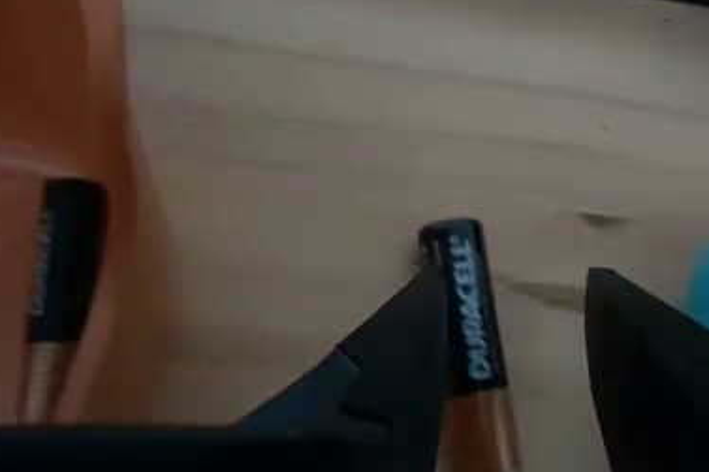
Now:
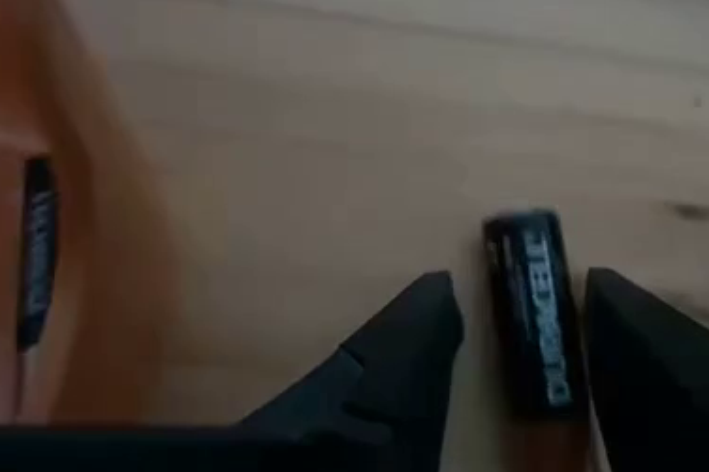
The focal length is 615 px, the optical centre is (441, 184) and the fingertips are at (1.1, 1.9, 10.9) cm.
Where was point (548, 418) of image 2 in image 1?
[472, 392]
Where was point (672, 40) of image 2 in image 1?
[586, 78]
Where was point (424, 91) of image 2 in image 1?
[379, 126]
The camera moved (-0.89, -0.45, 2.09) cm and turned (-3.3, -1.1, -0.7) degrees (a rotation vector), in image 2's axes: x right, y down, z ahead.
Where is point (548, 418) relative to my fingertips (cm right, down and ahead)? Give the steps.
In image 1: (472, 392)
Lens distortion: small
Corrected for the turn = (472, 392) rotated by (3.3, 1.1, 0.7) degrees = (481, 354)
Disparity in x = 481 - 548 = -67 px
Pixels from centre = 481 - 441 = 40 px
Depth = (focal length · move right - pixels from centre · move ahead) / disparity = (615 · (-0.89) - 40 · 2.09) / (-67) = (-547.35 - 83.6) / (-67) = -630.95 / (-67) = 9.4 cm
Right of the camera = (x - centre x) · depth / focal length = (548 - 441) · 9.4 / 615 = 1.6 cm
Down from the camera = (y - centre y) · depth / focal length = (418 - 184) · 9.4 / 615 = 3.6 cm
Offset = (right, down, depth) - fingertips = (1.6, 3.6, 9.4) - (1.1, 1.9, 10.9) = (0.5, 1.7, -1.5) cm
If I closed now, would that point be between the fingertips? maybe
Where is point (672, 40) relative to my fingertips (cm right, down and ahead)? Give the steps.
In image 1: (586, 78)
Lens distortion: small
Corrected for the turn = (586, 78) rotated by (3.3, 1.1, 0.7) degrees = (602, 42)
Disparity in x = 602 - 672 = -70 px
Pixels from centre = 602 - 441 = 161 px
Depth = (focal length · move right - pixels from centre · move ahead) / disparity = (615 · (-0.89) - 161 · 2.09) / (-70) = (-547.35 - 336.49) / (-70) = -883.84 / (-70) = 12.6 cm
Right of the camera = (x - centre x) · depth / focal length = (672 - 441) · 12.6 / 615 = 4.7 cm
Down from the camera = (y - centre y) · depth / focal length = (40 - 184) · 12.6 / 615 = -3.0 cm
Offset = (right, down, depth) - fingertips = (4.7, -3.0, 12.6) - (1.1, 1.9, 10.9) = (3.6, -4.9, 1.7) cm
If I closed now, would that point be between the fingertips? no
